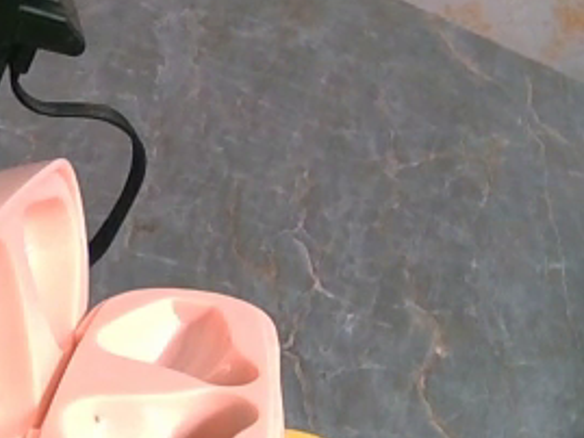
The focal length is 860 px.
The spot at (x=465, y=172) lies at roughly 21.9 inches from the camera.
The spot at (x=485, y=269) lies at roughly 19.6 inches from the camera.
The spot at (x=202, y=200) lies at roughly 18.0 inches from the camera.
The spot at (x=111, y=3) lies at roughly 22.1 inches from the camera.
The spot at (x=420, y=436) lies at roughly 15.8 inches from the camera.
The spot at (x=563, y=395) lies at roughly 17.7 inches from the camera.
